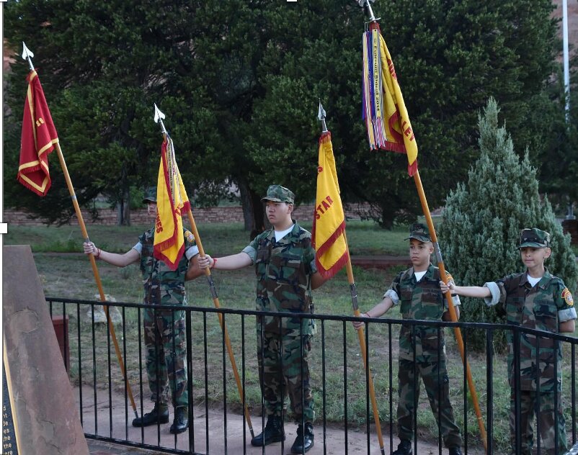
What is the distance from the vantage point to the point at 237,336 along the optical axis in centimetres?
891

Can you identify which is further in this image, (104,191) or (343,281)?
(104,191)

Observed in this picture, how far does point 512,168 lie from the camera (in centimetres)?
804

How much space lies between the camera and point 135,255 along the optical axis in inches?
231

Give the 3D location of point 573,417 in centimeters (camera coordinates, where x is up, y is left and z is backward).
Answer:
(-98, -147, -368)

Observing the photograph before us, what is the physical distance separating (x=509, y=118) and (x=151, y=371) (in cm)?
1162

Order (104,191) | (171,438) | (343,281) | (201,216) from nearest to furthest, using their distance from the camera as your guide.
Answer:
(171,438) → (343,281) → (104,191) → (201,216)

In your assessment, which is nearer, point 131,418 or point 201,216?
point 131,418

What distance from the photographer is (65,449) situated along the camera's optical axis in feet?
12.4

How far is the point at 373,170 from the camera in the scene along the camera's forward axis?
597 inches

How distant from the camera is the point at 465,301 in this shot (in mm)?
8023

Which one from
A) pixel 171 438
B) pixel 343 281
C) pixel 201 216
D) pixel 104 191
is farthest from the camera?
pixel 201 216

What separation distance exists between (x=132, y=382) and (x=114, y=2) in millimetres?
11206

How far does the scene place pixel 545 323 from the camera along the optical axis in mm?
4316

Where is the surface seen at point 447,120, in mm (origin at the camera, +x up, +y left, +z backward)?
(2279, -3369, -15141)

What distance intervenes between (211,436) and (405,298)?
1882 mm

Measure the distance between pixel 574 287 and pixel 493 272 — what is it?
118cm

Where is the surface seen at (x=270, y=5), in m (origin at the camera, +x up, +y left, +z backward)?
(5.11, 0.42, -16.34)

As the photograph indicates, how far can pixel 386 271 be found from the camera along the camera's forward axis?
53.6ft

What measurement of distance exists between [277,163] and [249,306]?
4103 mm

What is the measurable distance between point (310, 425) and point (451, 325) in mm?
1727

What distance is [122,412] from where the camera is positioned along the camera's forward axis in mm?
6152

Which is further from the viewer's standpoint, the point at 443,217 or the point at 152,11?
the point at 152,11
